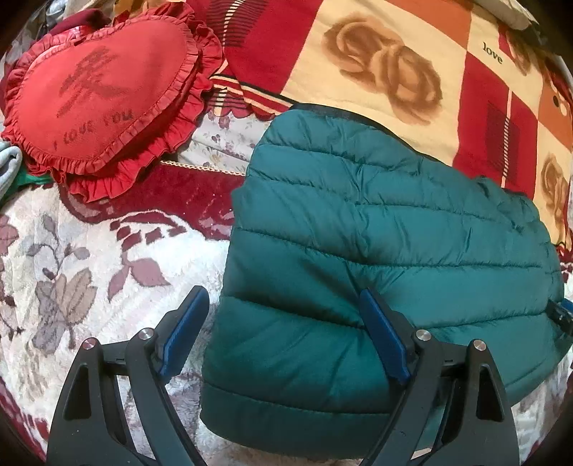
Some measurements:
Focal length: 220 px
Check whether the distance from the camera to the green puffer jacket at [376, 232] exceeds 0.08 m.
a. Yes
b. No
a
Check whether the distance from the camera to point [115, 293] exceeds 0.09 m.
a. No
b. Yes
b
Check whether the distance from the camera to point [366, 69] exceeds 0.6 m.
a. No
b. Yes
a
